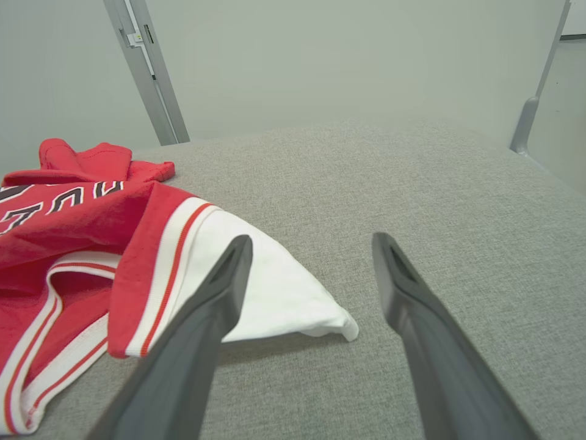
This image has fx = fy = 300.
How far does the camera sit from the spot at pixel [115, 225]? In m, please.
0.202 meters.
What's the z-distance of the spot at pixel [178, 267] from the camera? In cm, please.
17.9 centimeters.
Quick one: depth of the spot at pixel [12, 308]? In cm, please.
20.2 centimeters.
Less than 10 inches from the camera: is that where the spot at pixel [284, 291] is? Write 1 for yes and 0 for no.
1
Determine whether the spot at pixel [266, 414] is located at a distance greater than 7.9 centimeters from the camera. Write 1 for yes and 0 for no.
1
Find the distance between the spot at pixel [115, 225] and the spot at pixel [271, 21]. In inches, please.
24.6 inches.
